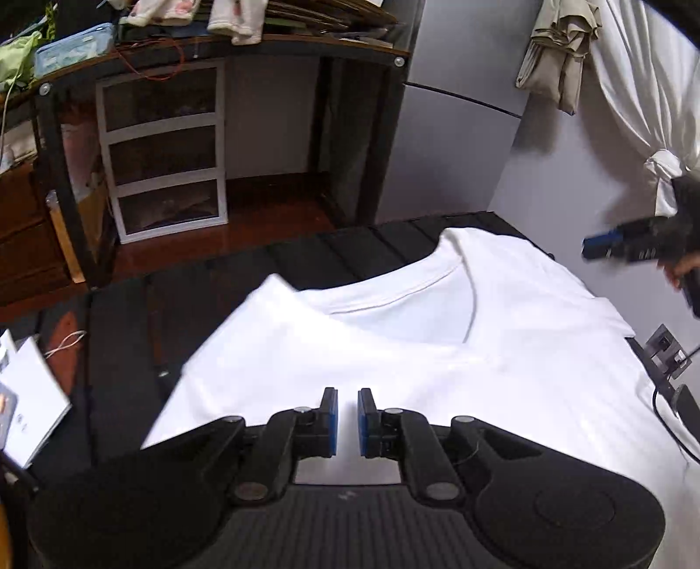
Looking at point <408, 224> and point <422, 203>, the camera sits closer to point <408, 224>.
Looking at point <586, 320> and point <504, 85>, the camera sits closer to point <586, 320>.
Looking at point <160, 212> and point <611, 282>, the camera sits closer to point <611, 282>.
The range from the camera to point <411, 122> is 79.4 cm.
